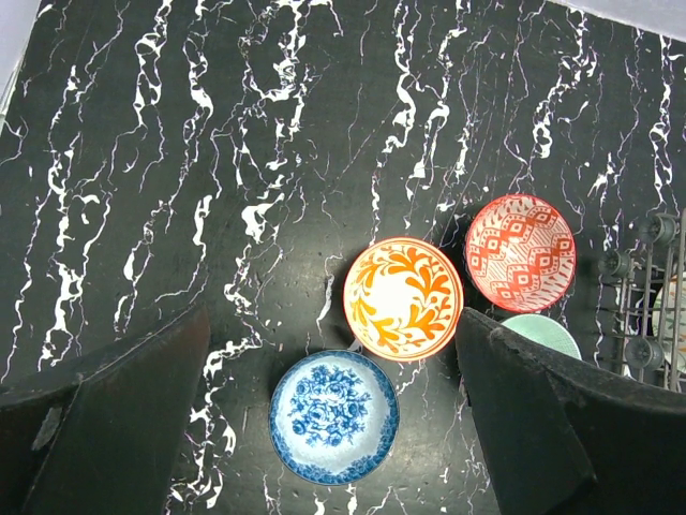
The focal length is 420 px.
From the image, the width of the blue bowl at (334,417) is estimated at 11.6 centimetres.
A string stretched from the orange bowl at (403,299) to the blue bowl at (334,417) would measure 13.6 centimetres.
